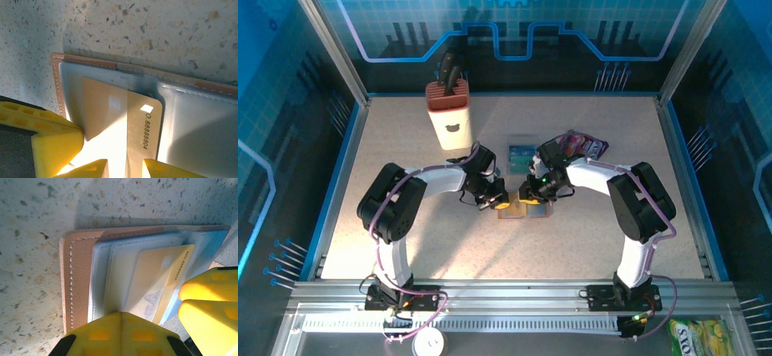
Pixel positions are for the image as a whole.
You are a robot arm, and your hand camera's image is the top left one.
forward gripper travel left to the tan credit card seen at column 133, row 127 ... 1.8cm
